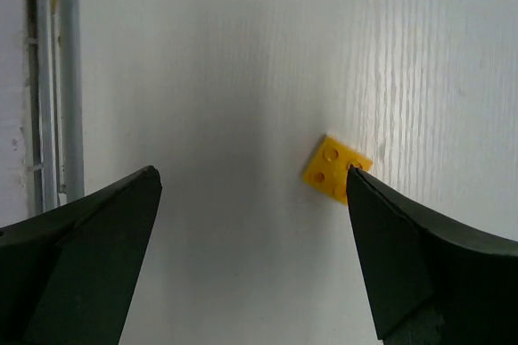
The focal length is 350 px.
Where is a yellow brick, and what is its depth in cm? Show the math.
Position in the image: (327, 168)
Edge pixels: (324, 192), (349, 148)
Size in pixels = √((349 − 324)² + (192 − 148)²) = 51 px
Actual size ≈ 3.0 cm
Depth = focal length × actual size / size in pixels = 350 × 3.0 / 51 = 20.6 cm
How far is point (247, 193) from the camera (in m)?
0.237
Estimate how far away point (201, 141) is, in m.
0.238
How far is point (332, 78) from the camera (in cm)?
22.2
